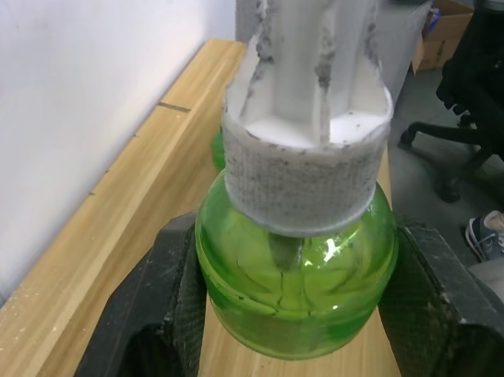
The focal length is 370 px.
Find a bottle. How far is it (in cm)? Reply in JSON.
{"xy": [294, 284], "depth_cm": 6.3}
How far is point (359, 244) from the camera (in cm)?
6.6
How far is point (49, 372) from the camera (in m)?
0.241
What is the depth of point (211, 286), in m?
0.072
